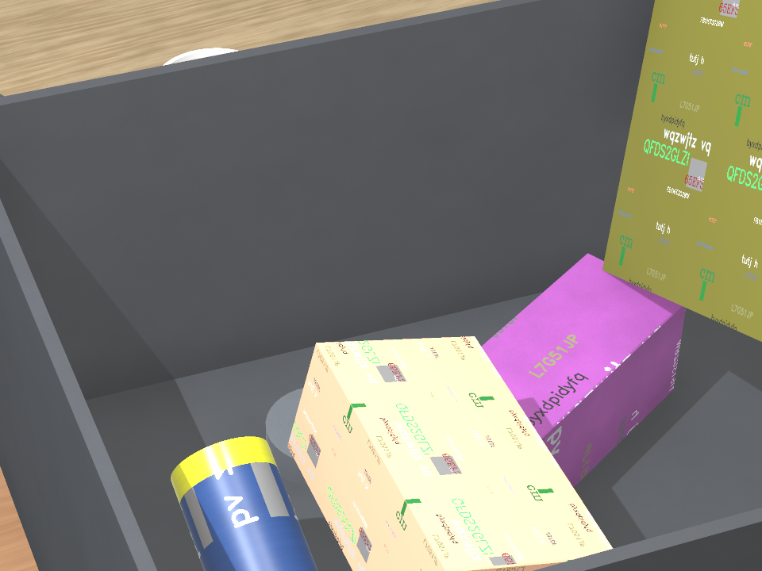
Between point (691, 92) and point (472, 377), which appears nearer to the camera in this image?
point (472, 377)

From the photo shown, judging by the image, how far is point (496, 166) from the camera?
51.84 inches

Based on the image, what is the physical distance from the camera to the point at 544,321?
4.166 feet

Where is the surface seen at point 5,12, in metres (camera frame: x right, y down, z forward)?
(-0.494, -0.360, 2.987)

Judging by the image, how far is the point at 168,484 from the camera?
1.261 metres

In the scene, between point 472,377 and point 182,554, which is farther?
point 182,554

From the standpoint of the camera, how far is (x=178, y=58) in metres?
1.440

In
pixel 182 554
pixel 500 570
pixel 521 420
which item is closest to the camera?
pixel 500 570

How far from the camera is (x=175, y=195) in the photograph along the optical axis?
1.241 metres

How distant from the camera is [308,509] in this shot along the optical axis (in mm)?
1250

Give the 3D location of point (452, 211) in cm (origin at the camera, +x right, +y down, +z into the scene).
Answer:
(4.1, -4.3, 132.6)

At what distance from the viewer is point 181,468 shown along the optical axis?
114.8 centimetres

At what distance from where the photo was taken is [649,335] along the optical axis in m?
1.264

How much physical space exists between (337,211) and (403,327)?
0.355ft

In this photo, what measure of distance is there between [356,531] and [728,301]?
23.8 centimetres

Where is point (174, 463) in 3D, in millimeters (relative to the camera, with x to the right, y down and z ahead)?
(-116, 100, 1274)

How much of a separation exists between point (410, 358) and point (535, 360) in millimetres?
134

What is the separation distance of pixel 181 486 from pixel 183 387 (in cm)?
17.9

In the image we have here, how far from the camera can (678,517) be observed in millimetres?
1253

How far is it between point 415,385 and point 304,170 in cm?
19.8

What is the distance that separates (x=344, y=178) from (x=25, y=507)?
25.5cm

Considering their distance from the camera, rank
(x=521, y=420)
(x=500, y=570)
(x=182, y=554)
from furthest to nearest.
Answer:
(x=182, y=554), (x=521, y=420), (x=500, y=570)
